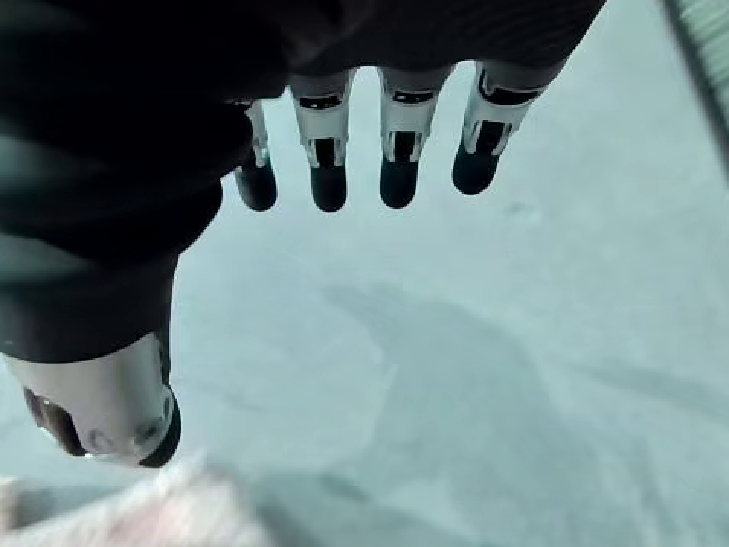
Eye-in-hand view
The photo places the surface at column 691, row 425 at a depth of 355 mm.
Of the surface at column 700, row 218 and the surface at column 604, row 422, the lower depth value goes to the surface at column 604, row 422.
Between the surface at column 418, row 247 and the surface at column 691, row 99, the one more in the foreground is the surface at column 418, row 247.
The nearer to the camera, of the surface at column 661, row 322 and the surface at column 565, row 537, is the surface at column 565, row 537.
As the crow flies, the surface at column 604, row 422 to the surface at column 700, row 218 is 319 mm.
